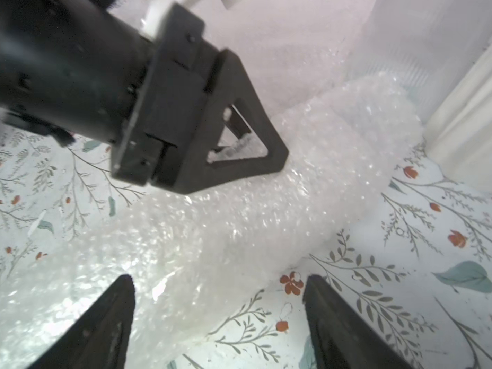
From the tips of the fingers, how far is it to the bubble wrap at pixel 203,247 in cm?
Approximately 4.5 centimetres.
